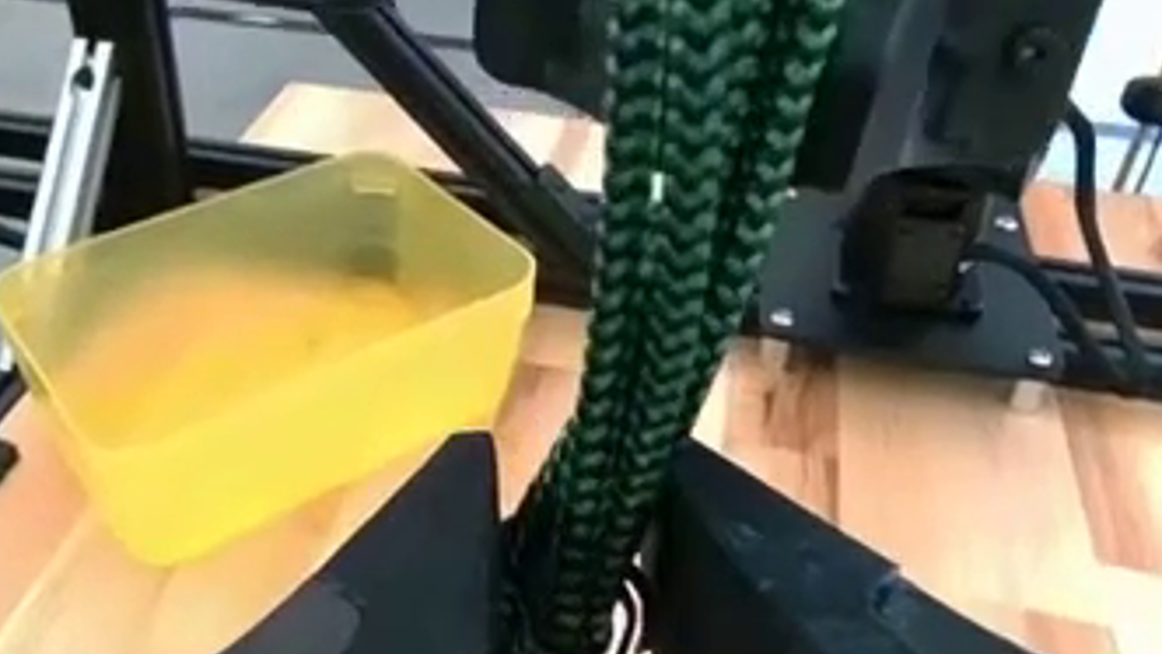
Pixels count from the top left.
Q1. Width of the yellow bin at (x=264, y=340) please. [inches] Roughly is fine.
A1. approx. 7 inches

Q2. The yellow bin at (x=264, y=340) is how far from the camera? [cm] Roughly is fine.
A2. approx. 50 centimetres

